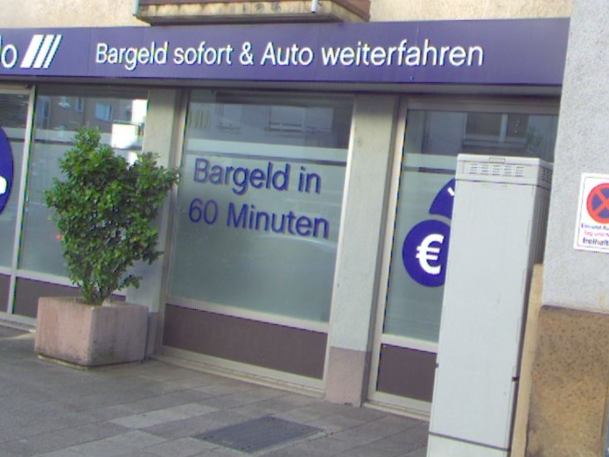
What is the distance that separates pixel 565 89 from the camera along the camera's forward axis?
5680mm

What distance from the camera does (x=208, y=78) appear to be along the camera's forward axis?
23.9 feet

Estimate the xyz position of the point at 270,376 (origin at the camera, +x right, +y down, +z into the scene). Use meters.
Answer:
(-0.28, 1.21, 7.38)

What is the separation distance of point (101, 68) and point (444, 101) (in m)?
3.20

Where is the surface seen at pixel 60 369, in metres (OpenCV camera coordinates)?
(-2.00, 1.13, 7.30)

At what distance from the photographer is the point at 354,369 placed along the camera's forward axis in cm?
688

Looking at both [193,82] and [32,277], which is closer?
[193,82]

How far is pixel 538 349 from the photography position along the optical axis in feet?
15.2

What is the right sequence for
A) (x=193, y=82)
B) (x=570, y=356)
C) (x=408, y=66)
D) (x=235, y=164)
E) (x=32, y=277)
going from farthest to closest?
(x=32, y=277)
(x=235, y=164)
(x=193, y=82)
(x=408, y=66)
(x=570, y=356)

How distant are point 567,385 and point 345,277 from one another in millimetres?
2719

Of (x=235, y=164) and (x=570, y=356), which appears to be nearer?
(x=570, y=356)

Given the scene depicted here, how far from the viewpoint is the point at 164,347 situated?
806 cm

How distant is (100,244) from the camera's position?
7539 mm

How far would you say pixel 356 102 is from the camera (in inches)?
280

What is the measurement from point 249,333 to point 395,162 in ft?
6.35

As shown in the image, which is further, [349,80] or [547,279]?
[349,80]

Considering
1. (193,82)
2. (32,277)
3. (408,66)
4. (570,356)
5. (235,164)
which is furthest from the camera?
(32,277)

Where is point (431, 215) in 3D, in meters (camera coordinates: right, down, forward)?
(1.00, -0.09, 6.71)

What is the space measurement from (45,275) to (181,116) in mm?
2357

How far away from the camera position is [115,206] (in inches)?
289

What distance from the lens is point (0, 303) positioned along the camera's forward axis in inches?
366

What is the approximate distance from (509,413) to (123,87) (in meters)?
5.05

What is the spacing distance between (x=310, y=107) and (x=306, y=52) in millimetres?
1786
